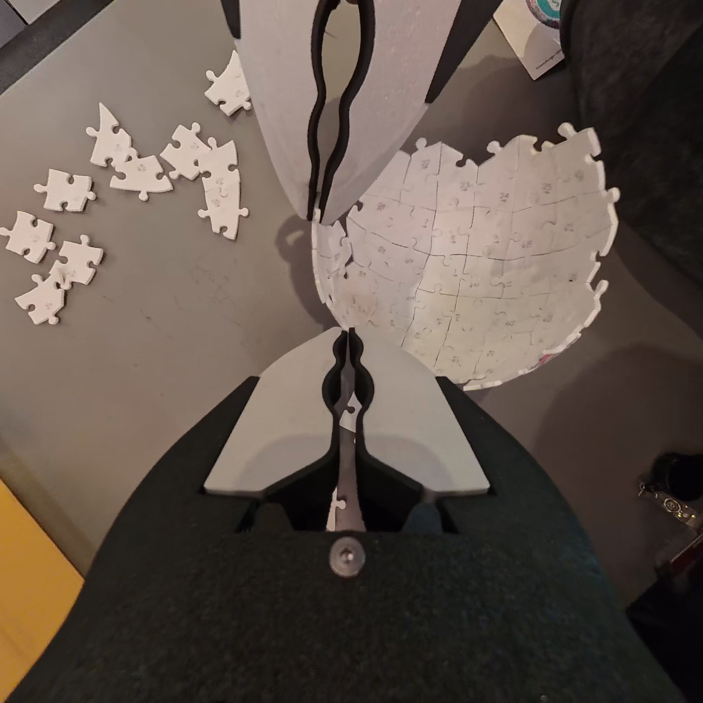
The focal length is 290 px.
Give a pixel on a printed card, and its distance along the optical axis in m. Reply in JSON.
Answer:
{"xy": [544, 38], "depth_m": 0.216}

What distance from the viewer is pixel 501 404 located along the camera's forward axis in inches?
8.52

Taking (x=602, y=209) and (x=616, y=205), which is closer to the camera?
(x=602, y=209)

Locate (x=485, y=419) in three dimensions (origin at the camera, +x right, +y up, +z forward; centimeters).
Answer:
(3.6, -1.8, 8.0)

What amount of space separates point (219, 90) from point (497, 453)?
0.28m

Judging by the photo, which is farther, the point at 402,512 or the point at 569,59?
the point at 569,59

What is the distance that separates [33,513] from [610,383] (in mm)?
427

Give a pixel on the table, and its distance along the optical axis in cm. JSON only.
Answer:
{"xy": [171, 361], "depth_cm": 21.2}

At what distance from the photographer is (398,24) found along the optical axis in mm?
84

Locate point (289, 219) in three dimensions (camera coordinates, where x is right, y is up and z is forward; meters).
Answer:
(-0.045, 0.096, 0.214)

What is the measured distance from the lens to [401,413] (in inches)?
3.21

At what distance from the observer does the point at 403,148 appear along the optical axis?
0.704 feet

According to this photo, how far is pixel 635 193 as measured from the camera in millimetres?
203

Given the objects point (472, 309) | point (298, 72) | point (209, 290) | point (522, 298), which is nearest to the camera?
point (298, 72)

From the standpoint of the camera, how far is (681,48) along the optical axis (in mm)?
144

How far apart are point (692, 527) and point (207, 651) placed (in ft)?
1.01

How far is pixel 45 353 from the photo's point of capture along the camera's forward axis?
0.687ft

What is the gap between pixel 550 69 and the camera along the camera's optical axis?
0.22 meters

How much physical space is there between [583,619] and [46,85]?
0.38m
